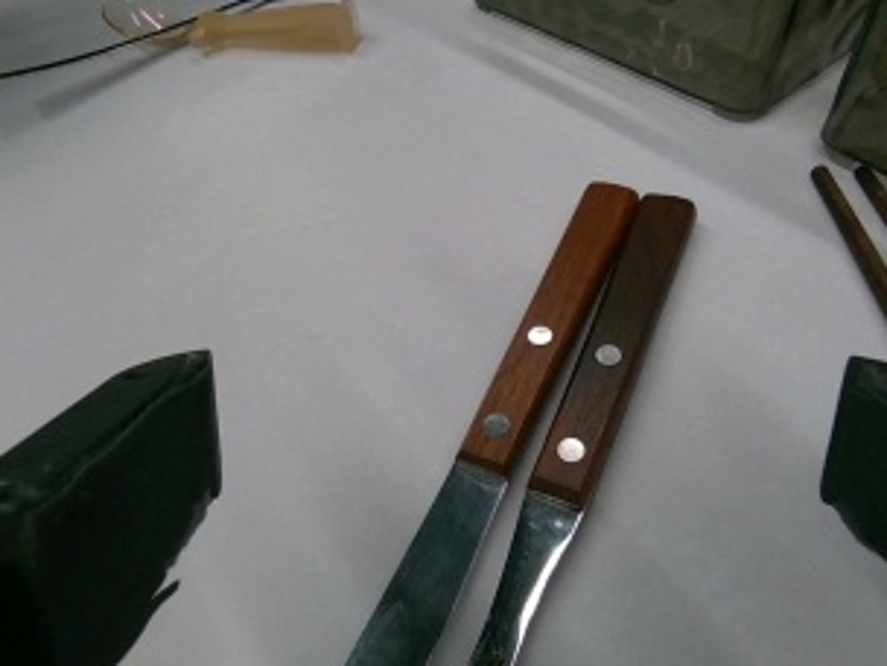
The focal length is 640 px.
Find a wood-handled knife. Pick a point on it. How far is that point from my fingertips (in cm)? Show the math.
Where the fingertips would meet: pixel (505, 361), depth ≈ 11.2 cm
Wood-handled knife: pixel (582, 433), depth ≈ 13.8 cm
Forward = object depth − fingertip depth = 13.8 − 11.2 = 2.6 cm
Right of the fingertips ≈ 1.9 cm
Down from the fingertips ≈ 1.7 cm
Straight-line distance = √(forward² + right² + down²) = √(2.6² + 1.9² + 1.7²) = 3.6 cm
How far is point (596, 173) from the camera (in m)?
0.206
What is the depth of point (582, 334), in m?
0.161
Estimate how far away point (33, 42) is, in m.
0.334
